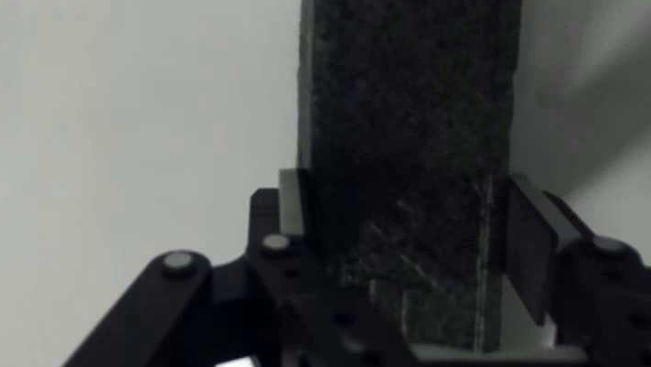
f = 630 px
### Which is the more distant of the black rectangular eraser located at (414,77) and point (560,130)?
Ranking the black rectangular eraser located at (414,77) and point (560,130) by depth, the farther comes out as point (560,130).

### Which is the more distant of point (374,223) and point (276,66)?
Ranking point (374,223) and point (276,66) by depth, the farther comes out as point (276,66).

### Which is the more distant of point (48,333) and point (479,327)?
Ranking point (48,333) and point (479,327) by depth, the farther comes out as point (48,333).

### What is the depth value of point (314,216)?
The distance between the camera and point (314,216) comes out to 155 mm.

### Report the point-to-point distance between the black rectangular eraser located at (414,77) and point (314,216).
A string stretched from the black rectangular eraser located at (414,77) to point (314,216) would measure 41 mm.

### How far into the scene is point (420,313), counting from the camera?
The estimated depth of point (420,313) from the camera is 160 mm.

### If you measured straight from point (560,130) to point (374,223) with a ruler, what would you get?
The straight-line distance between point (560,130) and point (374,223) is 60 mm.

